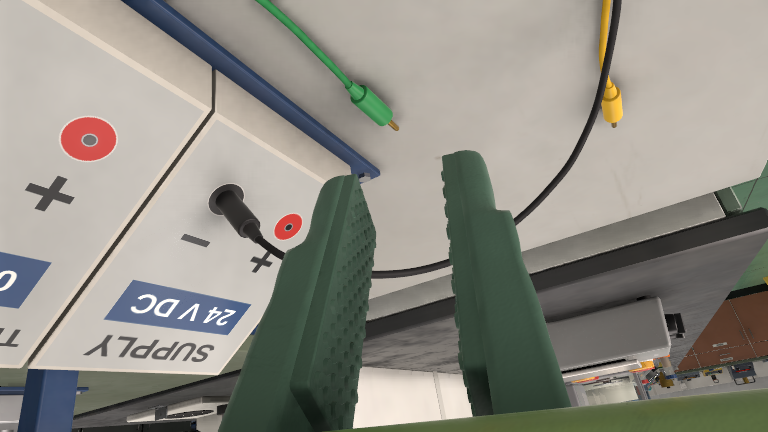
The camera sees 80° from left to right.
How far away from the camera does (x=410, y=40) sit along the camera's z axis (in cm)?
25.5

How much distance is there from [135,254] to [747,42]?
1.305 feet

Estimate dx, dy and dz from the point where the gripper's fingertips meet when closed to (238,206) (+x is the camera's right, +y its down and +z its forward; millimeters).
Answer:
(-87, 8, 106)

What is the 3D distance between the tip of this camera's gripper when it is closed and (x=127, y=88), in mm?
137

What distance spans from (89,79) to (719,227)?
640 millimetres

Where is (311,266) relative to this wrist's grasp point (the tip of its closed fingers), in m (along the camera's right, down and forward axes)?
(-0.023, 0.024, -0.049)

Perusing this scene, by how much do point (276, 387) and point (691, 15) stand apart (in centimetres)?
31.6

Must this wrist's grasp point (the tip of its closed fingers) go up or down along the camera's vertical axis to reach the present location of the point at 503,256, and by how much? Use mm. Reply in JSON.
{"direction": "down", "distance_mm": 21}

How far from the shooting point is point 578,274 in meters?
0.614

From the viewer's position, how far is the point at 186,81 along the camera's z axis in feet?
0.722

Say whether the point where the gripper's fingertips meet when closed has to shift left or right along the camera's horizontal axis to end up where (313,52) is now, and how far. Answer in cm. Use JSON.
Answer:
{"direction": "left", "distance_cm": 4.5}

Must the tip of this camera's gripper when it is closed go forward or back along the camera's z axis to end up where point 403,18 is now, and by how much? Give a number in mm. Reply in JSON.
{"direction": "forward", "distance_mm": 96}

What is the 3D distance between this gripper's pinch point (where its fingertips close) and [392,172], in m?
0.236

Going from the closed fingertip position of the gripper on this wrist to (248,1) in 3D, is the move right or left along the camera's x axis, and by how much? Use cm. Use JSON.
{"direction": "left", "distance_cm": 7.2}

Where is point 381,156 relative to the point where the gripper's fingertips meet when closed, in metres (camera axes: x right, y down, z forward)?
(-0.009, -0.032, 0.211)

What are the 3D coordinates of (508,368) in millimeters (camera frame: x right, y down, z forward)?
(17, 21, 64)

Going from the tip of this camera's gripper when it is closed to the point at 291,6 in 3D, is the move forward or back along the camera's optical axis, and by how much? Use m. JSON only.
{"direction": "forward", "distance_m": 0.079}

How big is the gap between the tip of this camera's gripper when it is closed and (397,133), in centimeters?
19.2

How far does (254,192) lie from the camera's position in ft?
0.902

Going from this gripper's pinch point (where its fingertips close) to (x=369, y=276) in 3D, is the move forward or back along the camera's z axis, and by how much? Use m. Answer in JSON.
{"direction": "back", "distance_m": 0.023}
